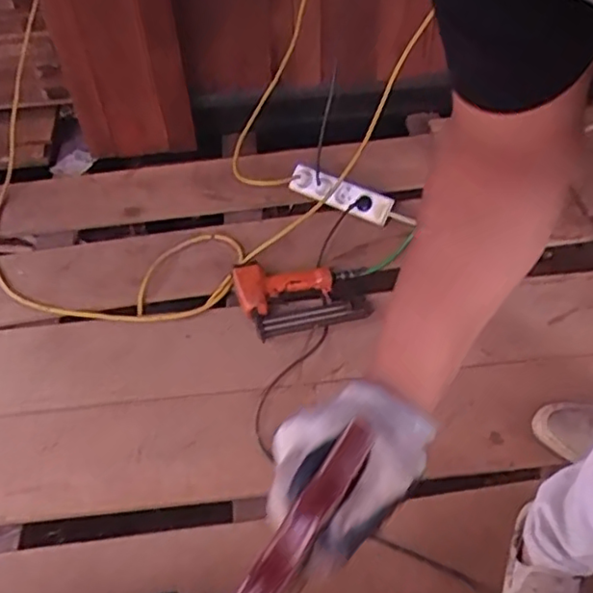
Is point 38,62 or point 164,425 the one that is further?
point 38,62

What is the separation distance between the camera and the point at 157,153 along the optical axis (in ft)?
5.262

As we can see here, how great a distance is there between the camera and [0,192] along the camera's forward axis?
149.7 cm

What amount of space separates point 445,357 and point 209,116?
4.232 ft

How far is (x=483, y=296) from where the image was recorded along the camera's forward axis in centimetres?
44.3

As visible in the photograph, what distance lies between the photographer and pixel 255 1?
138.1 centimetres

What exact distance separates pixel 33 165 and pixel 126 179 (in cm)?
27.2

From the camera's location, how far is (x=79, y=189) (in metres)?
1.513

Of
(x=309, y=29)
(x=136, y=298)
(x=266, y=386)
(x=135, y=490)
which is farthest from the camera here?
(x=309, y=29)

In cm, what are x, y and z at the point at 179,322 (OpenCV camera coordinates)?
(-22.4, 4.9, 120.7)

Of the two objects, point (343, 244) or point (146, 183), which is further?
point (146, 183)

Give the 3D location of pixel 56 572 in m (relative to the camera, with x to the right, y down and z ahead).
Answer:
(-0.347, 0.399, 0.911)

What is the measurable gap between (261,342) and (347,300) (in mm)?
190

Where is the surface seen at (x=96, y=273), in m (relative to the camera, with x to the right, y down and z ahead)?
(-0.415, -0.047, 1.307)

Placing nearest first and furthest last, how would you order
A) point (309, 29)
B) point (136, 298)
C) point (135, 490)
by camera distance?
1. point (135, 490)
2. point (136, 298)
3. point (309, 29)

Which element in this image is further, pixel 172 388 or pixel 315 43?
pixel 315 43

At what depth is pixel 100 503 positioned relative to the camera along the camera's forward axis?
0.994 m

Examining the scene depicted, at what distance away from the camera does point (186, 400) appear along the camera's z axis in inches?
43.67

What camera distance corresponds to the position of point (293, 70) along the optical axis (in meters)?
1.475

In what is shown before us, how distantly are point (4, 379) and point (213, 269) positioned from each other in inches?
17.66

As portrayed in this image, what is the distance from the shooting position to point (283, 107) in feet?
5.039

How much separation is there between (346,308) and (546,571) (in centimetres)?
57.1
